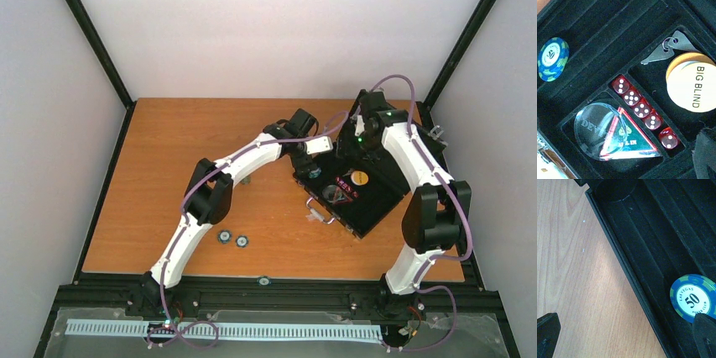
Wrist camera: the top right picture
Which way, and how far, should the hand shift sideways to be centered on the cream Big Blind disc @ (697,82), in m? Should be 0.080 m to the right.
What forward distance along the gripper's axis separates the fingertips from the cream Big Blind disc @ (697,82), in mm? Approximately 98 mm.
